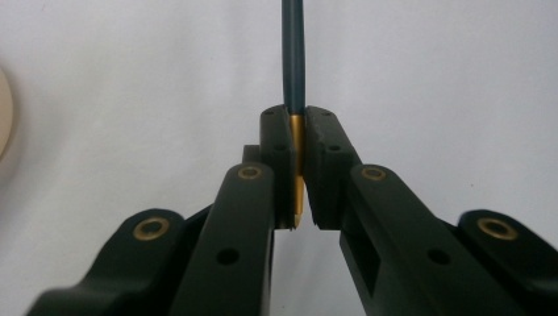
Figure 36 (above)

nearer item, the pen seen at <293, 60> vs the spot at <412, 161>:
The pen seen at <293, 60>.
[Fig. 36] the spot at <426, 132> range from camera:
0.162 m.
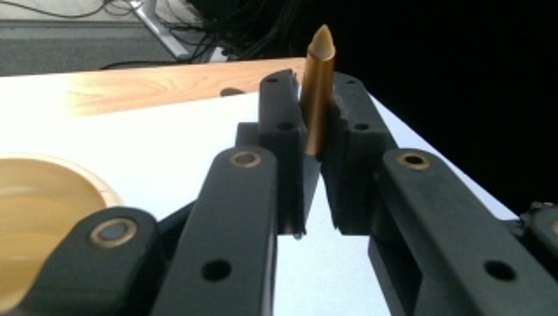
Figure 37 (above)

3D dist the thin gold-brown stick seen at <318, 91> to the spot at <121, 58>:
1.755 m.
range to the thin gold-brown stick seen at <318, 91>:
0.098 m.
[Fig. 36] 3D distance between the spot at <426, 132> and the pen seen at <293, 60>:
0.105 m.
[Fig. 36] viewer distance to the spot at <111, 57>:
0.164 m.
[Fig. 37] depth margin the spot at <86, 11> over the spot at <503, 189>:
0.533 m.
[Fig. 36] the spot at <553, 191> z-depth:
0.159 m.
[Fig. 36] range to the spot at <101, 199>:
0.148 m.
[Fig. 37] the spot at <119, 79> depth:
0.457 m.
